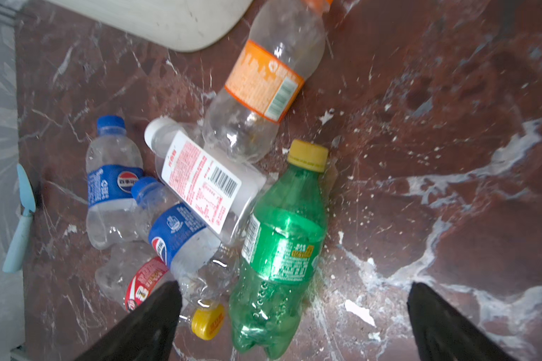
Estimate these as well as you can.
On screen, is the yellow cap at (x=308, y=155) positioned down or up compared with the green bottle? up
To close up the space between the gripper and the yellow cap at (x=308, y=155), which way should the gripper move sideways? right
